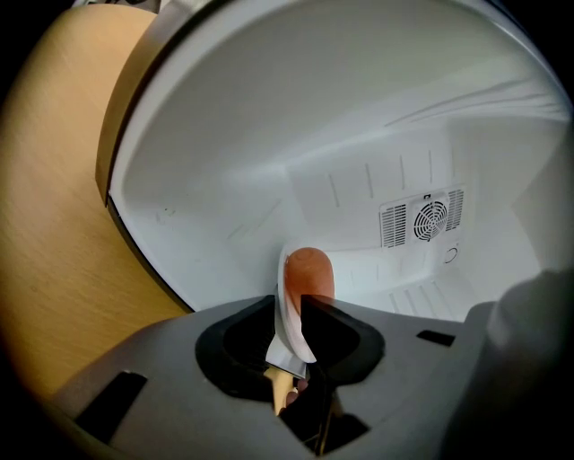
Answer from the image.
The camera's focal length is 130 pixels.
From where this photo was taken, how far away is point (345, 270)? -> approximately 11.0 inches
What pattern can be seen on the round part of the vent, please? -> Concentric rings of dark slots
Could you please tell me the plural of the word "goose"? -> Geese
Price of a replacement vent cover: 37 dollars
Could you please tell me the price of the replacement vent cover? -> 37 dollars
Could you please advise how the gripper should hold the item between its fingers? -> Gently, keeping it steady
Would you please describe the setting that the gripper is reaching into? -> It is reaching into a white, empty-looking compartment with a vent on its back wall.
How far away does point (369, 143) sit from the point where this was shot? -> approximately 6.2 inches
